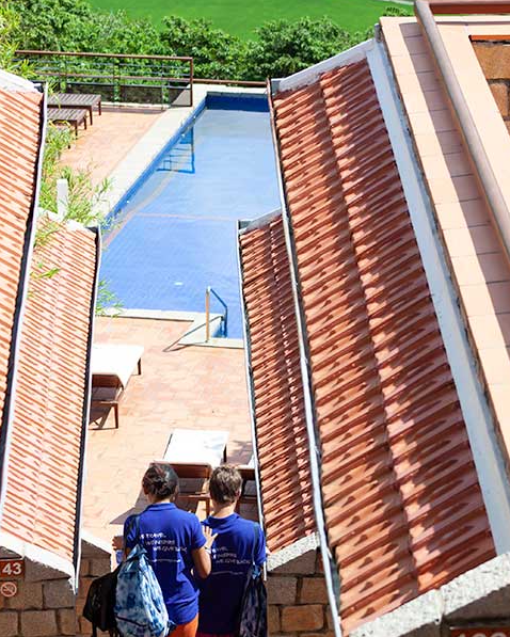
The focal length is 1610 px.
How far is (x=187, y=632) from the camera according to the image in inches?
370

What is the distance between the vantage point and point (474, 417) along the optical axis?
759 cm

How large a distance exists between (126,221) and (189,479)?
11.5 m

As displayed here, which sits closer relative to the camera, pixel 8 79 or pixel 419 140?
pixel 419 140

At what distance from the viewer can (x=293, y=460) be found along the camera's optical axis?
11.0m

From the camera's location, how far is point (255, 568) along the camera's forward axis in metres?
9.58

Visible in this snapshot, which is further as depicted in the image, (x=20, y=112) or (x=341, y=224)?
(x=20, y=112)

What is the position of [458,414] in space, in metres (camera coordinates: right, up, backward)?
(0.99, -0.47, -7.86)

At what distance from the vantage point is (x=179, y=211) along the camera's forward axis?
90.1 feet

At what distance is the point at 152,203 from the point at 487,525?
21088 mm

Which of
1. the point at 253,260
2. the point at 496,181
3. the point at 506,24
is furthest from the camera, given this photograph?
the point at 253,260

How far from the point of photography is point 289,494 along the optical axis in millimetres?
10672

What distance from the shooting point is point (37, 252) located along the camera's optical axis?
15285 mm

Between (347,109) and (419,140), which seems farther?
(347,109)

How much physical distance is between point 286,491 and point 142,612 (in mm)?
1956

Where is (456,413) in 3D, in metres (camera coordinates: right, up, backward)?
(0.98, -0.46, -7.88)

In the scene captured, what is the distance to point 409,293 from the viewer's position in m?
9.21

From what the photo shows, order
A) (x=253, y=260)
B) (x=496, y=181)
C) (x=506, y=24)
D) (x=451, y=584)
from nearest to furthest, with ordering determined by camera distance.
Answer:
(x=451, y=584), (x=496, y=181), (x=506, y=24), (x=253, y=260)

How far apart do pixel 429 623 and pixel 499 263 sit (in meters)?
2.53

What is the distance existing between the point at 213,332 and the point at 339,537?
43.4 ft

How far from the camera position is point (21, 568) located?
9680 millimetres

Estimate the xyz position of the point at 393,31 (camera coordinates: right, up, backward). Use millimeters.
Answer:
(1037, 2156, -12118)

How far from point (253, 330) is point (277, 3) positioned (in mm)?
37614
